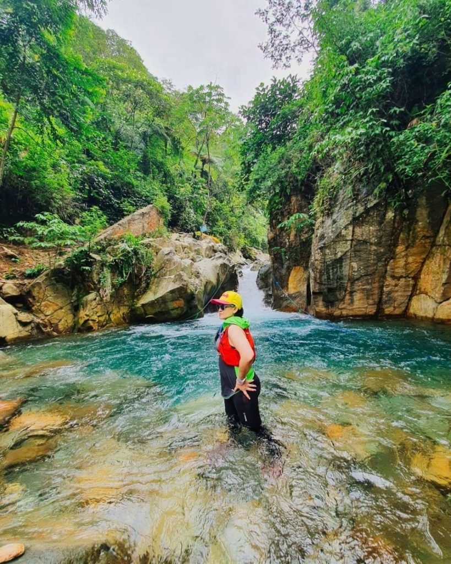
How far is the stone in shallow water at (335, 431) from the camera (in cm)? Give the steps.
Endpoints: (325, 431), (343, 431)
True size: about 21.1 cm
Size in the image = 343 - 325 = 18 px
Focal length: about 230 px
Depth = focal length * true size / size in the image = 230 * 21.1 / 18 = 269.6 cm
